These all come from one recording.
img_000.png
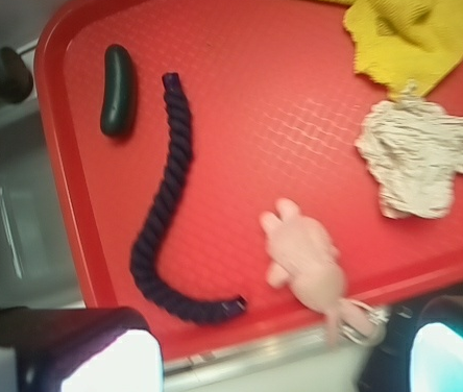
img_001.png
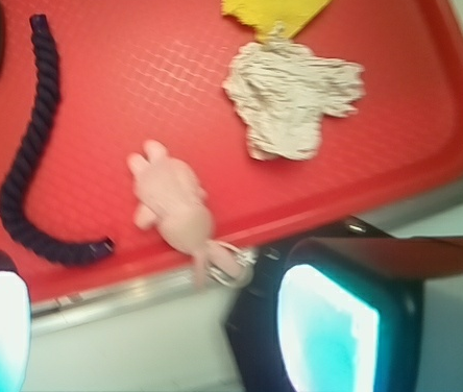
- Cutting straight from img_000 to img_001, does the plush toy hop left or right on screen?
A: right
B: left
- B
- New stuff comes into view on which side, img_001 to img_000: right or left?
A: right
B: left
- B
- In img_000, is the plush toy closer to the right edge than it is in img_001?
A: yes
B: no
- A
